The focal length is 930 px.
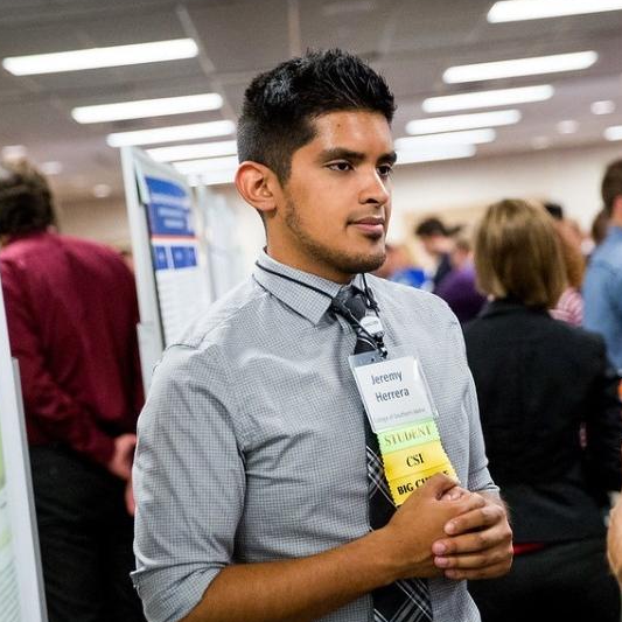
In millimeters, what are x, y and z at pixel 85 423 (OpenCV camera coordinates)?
(-628, 313, 2591)

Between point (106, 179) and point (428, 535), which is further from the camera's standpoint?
point (106, 179)

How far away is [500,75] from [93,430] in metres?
7.04

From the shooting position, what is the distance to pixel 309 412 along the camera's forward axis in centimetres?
130

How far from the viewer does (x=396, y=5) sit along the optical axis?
6321mm

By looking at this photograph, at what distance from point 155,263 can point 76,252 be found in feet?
1.68

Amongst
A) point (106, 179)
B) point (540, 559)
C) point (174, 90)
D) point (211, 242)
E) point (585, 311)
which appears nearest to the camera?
point (540, 559)

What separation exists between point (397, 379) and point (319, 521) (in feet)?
0.76

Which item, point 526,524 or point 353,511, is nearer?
point 353,511

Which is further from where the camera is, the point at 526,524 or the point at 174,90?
the point at 174,90

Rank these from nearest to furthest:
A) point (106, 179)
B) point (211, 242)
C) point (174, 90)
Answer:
point (211, 242)
point (174, 90)
point (106, 179)

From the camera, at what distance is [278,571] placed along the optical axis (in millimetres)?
1244

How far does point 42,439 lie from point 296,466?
1.53 metres

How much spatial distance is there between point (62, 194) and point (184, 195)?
1209 centimetres

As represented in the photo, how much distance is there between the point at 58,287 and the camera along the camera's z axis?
103 inches

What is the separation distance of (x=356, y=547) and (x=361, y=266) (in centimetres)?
42

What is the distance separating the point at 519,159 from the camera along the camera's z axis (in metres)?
15.2

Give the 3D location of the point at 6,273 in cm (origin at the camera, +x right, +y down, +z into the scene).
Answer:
(-85, -10, 260)

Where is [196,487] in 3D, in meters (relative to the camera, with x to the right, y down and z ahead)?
(-0.15, 0.23, 1.24)

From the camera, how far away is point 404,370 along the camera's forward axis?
136 cm

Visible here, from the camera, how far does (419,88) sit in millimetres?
9050

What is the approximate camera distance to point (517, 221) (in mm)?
2376

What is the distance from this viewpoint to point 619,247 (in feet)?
11.2
